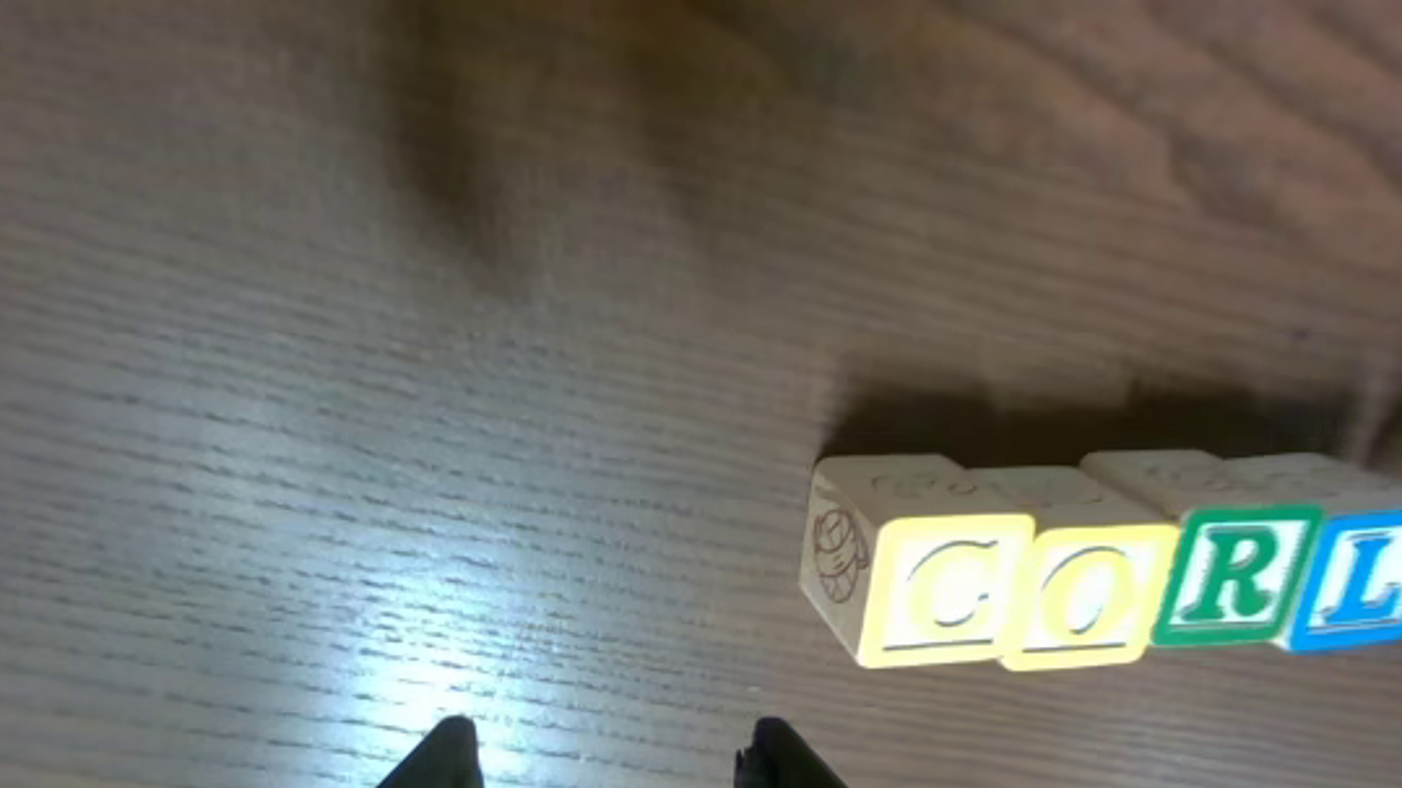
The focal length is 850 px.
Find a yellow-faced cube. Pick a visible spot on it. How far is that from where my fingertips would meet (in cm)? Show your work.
Where the fingertips would meet: at (595, 768), depth ≈ 9.5 cm
Yellow-faced cube: at (1093, 576), depth ≈ 15.4 cm
Ahead = object depth − fingertip depth = 15.4 − 9.5 = 5.9 cm
Right of the fingertips ≈ 9.1 cm
Down from the fingertips ≈ -1.4 cm
Total distance = √(ahead² + right² + down²) = √(5.9² + 9.1² + (-1.4)²) = 10.9 cm
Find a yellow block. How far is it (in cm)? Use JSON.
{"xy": [948, 557], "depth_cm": 14.7}
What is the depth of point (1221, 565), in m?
0.16
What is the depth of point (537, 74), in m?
0.14
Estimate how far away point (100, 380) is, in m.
0.14
